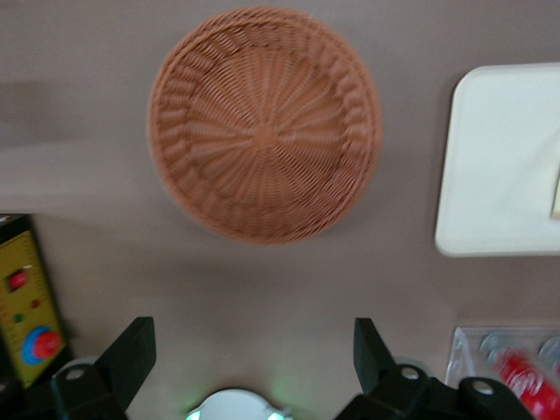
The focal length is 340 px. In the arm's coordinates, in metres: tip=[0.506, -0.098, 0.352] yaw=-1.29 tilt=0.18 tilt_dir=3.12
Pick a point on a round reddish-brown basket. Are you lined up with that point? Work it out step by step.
Round reddish-brown basket: pixel (265, 109)
Spot straight below the gripper: (284, 172)
Offset right in the image ~ -0.025 m
Offset up in the image ~ 0.087 m
Image right, in the arm's axes = (cos(yaw), sin(yaw)) = (cos(-1.29), sin(-1.29)) = (0.277, -0.961)
Image up, in the arm's axes = (-sin(yaw), cos(yaw)) = (0.961, 0.277)
Move = offset right * image right + offset up * image up = -0.025 * (0.277, -0.961) + 0.087 * (0.961, 0.277) = (0.077, 0.048) m
Target = tip + move = (0.506, -0.098) + (0.077, 0.048) = (0.583, -0.050) m
Distance to move = sqrt(0.077**2 + 0.048**2) = 0.091 m
Lined up (within 0.02 m)? 0.091 >= 0.02, so no
